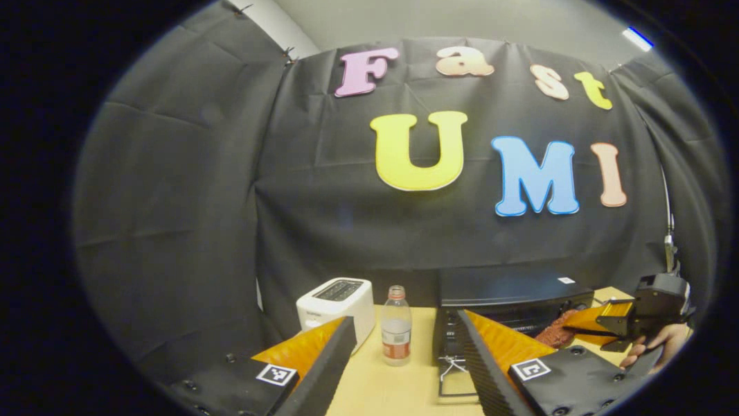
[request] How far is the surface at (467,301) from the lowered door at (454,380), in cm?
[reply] It comes to 20.9 cm.
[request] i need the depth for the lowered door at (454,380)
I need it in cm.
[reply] That's 29.1 cm.
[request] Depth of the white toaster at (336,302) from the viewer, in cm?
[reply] I'd say 42.6 cm.
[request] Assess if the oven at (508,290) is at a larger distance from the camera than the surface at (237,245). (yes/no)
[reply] no
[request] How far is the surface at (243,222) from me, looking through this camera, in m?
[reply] 0.736 m.
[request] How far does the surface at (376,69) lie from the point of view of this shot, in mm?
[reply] I'd estimate 915 mm.
